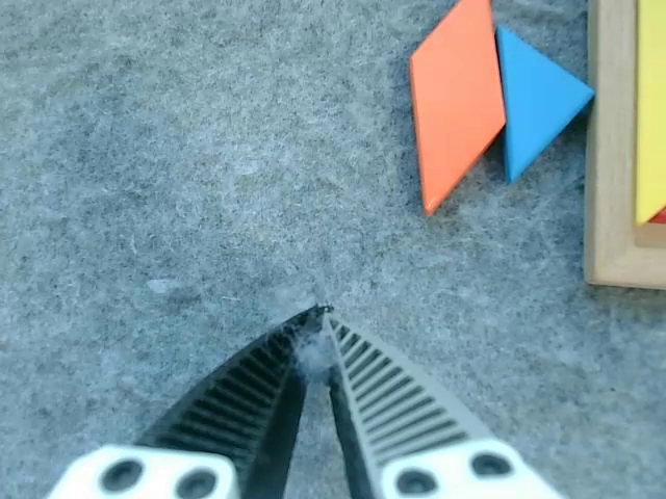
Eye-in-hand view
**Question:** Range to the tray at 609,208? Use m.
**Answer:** 0.124 meters or so.

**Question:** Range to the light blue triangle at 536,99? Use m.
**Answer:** 0.131 meters or so.

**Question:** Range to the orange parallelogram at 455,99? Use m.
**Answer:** 0.135 meters or so.

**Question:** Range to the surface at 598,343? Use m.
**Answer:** 0.128 meters or so.

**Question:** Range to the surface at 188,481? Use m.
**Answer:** 0.073 meters or so.

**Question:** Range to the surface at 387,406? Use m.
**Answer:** 0.090 meters or so.

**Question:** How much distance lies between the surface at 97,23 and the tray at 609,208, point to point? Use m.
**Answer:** About 0.181 meters.

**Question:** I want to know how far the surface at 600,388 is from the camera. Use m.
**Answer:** Roughly 0.126 meters.

